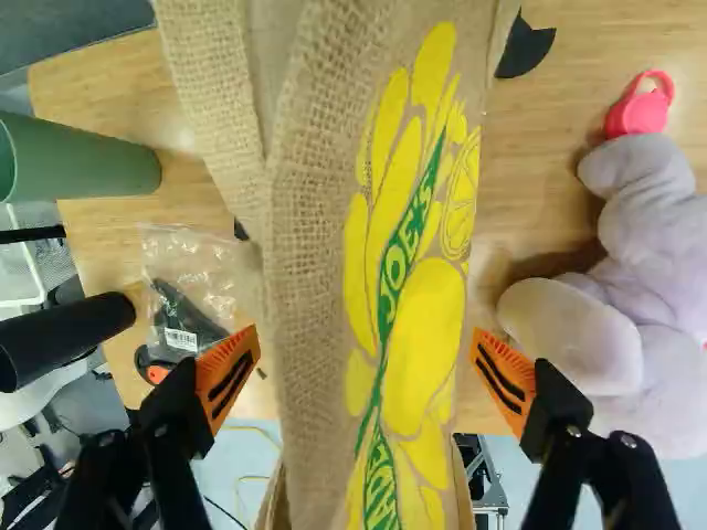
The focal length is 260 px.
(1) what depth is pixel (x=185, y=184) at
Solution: Pixel (x=185, y=184) lies at roughly 364 mm from the camera.
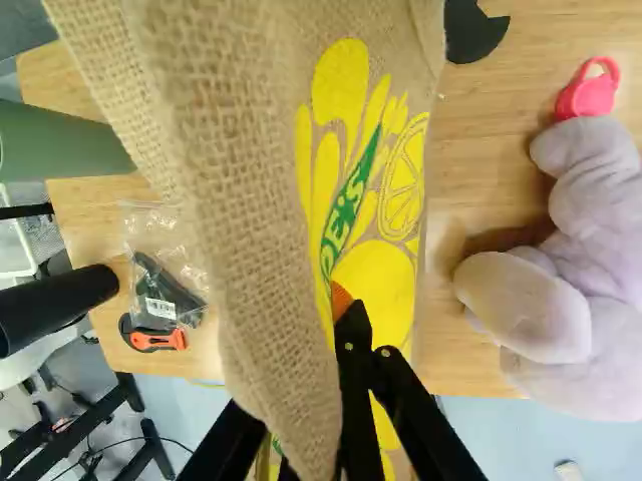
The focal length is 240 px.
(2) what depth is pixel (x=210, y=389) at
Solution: Pixel (x=210, y=389) lies at roughly 1385 mm from the camera.
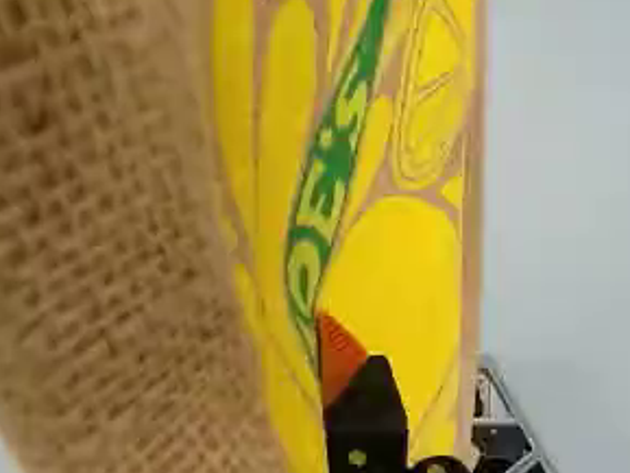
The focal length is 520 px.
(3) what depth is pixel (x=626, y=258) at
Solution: Pixel (x=626, y=258) lies at roughly 1023 mm from the camera.
